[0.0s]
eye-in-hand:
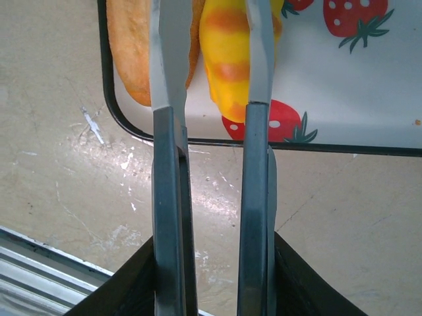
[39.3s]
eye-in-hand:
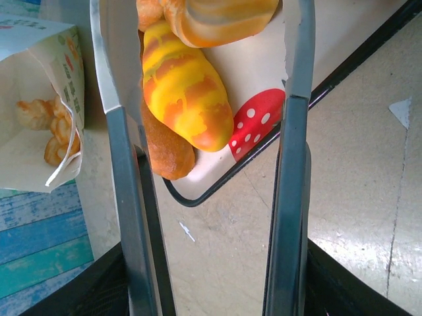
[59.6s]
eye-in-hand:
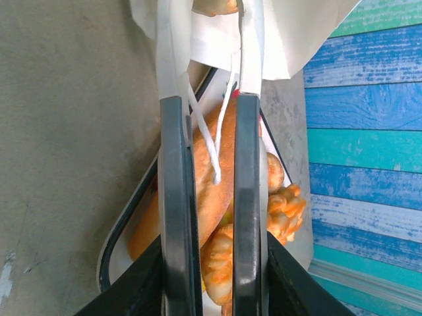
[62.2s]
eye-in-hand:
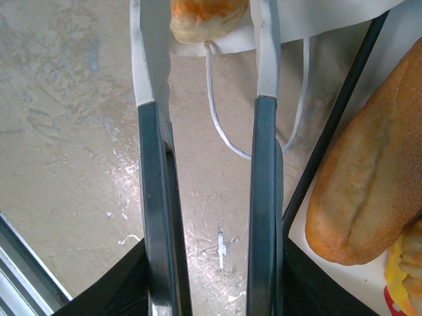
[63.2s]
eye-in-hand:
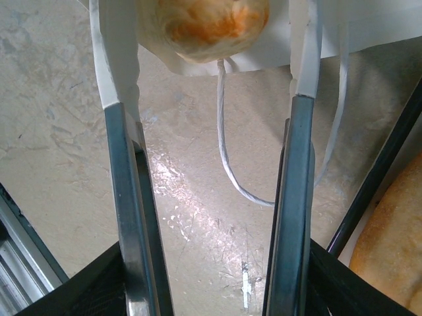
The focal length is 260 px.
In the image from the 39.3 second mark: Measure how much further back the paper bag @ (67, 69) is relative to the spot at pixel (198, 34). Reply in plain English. By about 190 mm.
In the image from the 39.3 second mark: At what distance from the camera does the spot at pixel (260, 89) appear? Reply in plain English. Depth: 183 mm.
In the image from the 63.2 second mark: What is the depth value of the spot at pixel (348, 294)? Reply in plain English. It's roughly 60 mm from the lens.
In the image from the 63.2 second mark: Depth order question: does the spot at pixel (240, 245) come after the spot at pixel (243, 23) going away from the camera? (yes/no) Yes
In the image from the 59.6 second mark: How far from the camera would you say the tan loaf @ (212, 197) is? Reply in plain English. Approximately 207 mm.
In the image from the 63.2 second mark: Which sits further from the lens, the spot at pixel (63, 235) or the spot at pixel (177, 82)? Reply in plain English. I think the spot at pixel (63, 235).
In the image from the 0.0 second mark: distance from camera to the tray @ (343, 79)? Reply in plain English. About 211 mm from the camera.
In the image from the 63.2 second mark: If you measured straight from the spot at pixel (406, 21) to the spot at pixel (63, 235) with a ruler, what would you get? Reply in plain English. Just about 327 mm.
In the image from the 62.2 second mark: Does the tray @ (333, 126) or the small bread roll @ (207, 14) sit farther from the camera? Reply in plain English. I think the tray.
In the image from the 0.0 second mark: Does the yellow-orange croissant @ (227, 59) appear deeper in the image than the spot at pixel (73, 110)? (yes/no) No
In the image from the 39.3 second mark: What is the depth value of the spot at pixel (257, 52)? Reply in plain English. It's about 179 mm away.
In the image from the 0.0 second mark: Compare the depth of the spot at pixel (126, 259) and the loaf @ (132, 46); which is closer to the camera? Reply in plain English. The loaf @ (132, 46).
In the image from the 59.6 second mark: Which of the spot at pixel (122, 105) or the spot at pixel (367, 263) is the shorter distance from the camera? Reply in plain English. The spot at pixel (122, 105), it seems.
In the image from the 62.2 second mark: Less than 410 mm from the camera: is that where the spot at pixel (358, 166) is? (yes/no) Yes
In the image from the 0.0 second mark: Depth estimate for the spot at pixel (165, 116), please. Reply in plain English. It's 85 mm away.
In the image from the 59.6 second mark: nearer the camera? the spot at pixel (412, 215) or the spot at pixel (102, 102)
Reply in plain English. the spot at pixel (102, 102)
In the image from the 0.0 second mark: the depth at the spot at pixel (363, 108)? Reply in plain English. The depth is 216 mm.
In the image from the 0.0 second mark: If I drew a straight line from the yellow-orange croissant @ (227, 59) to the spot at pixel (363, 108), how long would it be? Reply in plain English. It comes to 128 mm.
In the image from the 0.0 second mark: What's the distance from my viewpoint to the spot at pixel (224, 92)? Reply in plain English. Roughly 183 mm from the viewpoint.
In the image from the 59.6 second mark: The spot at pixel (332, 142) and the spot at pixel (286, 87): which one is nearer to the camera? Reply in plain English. Pretty sure it's the spot at pixel (286, 87).
